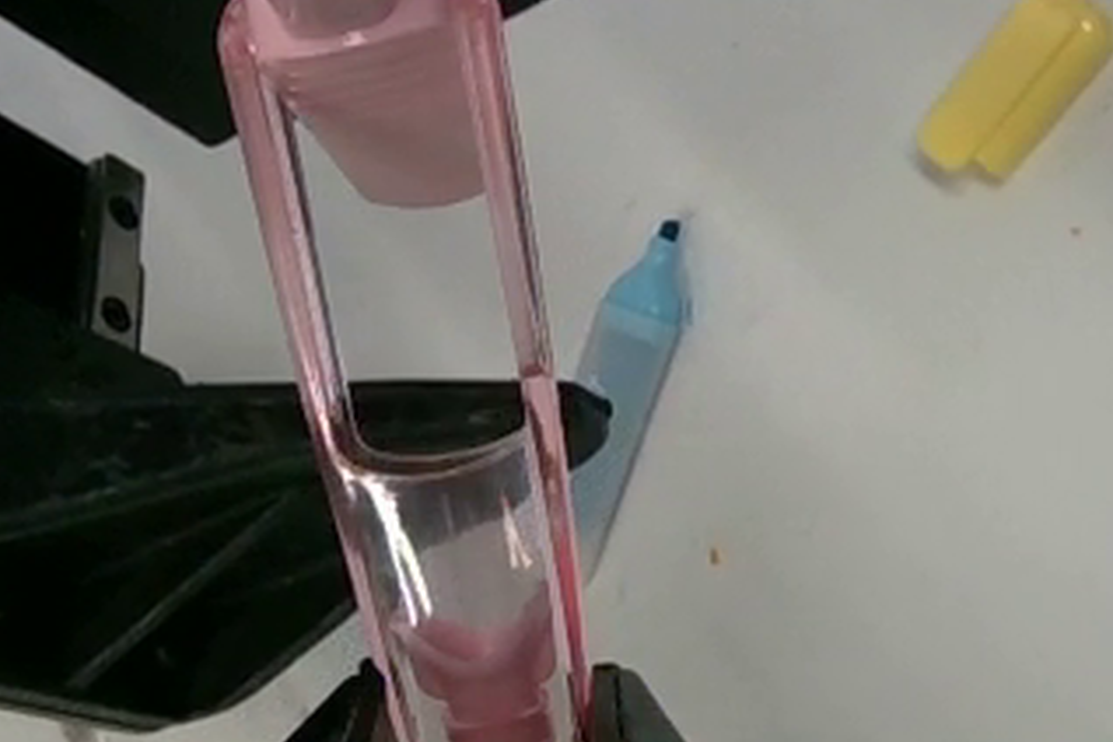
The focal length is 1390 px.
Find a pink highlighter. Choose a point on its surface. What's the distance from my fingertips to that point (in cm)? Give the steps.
Where the fingertips would meet: at (496, 697), depth ~ 14.9 cm
Pink highlighter: at (365, 43), depth ~ 12.7 cm
Forward = object depth - fingertip depth = 12.7 - 14.9 = -2.2 cm
Right of the fingertips ~ -1.1 cm
Down from the fingertips ~ -6.3 cm
Total distance = sqrt(forward**2 + right**2 + down**2) = sqrt((-2.2)**2 + (-1.1)**2 + (-6.3)**2) = 6.8 cm
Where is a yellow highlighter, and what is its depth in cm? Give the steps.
Pixel: (1048, 43)
Edge pixels: (978, 54), (1057, 118)
Size in pixels = sqrt((1057 - 978)**2 + (118 - 54)**2) = 102 px
Real size ~ 2.2 cm
Depth = focal length * real size / size in pixels = 1390 * 2.2 / 102 = 30.0 cm
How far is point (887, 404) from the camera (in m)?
0.33
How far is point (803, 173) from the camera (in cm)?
34.4
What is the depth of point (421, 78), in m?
0.13
